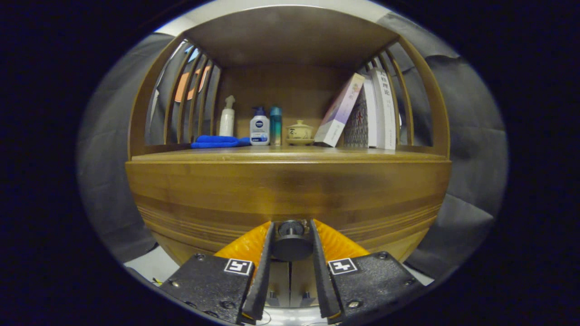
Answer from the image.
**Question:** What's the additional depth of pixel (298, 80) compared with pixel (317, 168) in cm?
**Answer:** 30.7 cm.

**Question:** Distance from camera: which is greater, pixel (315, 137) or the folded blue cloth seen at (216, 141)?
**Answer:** Pixel (315, 137).

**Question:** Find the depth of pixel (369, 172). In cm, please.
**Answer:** 13.4 cm.

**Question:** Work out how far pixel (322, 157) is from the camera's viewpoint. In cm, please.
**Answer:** 13.4 cm.

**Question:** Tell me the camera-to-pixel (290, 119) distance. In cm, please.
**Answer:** 45.9 cm.

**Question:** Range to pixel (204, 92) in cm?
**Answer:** 32.5 cm.

